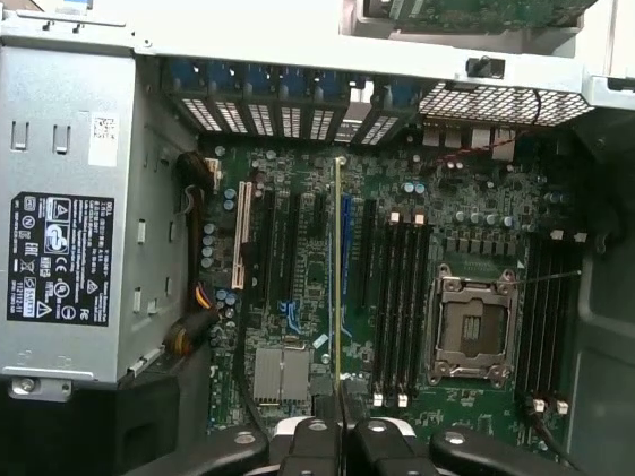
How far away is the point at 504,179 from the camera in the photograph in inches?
14.83

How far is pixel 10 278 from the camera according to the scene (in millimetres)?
217

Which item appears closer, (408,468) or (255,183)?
(408,468)

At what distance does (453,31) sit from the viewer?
1.205 feet

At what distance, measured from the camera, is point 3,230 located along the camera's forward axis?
0.710ft

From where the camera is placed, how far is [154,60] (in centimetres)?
24.4

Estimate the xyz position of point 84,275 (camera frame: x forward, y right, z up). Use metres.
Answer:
(0.219, -0.116, -0.019)

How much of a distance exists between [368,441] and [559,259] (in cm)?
34.0

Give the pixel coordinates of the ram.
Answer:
[339,268]

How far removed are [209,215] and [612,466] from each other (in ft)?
1.192

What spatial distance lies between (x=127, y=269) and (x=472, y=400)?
301mm

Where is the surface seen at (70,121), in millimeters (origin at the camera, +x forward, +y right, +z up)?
(218, -121, 57)

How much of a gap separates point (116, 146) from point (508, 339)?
1.090ft

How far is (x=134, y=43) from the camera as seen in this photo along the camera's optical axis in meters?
0.215

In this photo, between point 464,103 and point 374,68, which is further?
point 464,103

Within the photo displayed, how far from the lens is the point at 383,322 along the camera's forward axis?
0.370 m

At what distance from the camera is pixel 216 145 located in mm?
365

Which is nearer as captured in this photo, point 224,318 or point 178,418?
point 178,418
